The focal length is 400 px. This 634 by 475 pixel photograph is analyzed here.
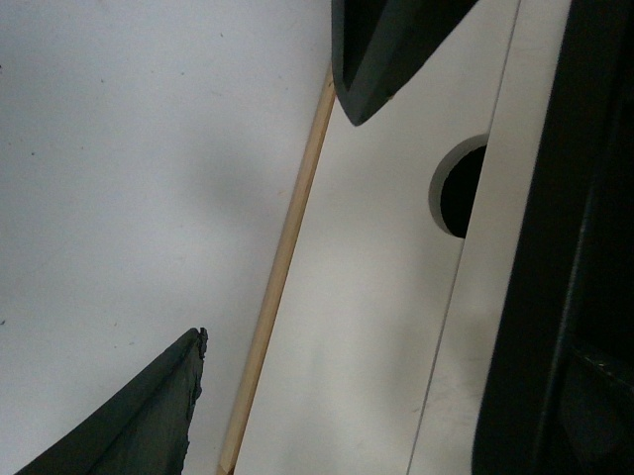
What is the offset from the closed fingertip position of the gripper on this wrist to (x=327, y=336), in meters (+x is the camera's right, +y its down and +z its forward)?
(-0.003, 0.023, 0.088)

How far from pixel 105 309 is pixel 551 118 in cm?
19.2

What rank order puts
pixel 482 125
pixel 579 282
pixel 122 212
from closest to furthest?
pixel 579 282 → pixel 482 125 → pixel 122 212

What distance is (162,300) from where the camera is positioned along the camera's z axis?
0.665 feet

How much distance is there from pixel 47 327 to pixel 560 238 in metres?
0.20

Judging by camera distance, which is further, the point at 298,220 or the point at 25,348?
the point at 298,220

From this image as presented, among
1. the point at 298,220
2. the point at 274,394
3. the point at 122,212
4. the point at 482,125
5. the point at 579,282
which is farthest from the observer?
the point at 298,220

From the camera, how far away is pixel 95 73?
0.18m

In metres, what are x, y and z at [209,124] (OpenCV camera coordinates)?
(-0.058, -0.063, 0.211)

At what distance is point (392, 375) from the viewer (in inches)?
5.97

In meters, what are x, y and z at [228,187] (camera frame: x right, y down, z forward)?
(-0.050, -0.031, 0.221)

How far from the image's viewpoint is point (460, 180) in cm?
16.0

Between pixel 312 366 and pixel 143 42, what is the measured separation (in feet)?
0.58

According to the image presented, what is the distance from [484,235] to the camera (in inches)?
5.38

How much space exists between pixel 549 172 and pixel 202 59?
18.1cm

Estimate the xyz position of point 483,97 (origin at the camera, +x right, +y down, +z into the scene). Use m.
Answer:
(0.064, -0.056, 0.150)

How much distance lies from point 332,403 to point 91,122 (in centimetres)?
16.6

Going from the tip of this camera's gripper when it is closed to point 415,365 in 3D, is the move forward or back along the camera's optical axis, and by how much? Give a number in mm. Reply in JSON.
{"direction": "forward", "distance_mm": 44}

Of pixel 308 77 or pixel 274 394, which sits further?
pixel 308 77

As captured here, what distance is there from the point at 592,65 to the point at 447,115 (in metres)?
0.08

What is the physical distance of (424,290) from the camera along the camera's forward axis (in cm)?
15.1

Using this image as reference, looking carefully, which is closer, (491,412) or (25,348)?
(491,412)

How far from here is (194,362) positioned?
0.312 ft

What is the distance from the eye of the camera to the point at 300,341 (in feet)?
0.67

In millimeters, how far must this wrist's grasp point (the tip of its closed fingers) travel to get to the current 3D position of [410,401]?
61

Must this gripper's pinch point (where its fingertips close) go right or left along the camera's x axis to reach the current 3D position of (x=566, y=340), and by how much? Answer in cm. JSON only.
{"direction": "right", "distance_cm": 4.6}

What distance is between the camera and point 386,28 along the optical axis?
0.07 meters
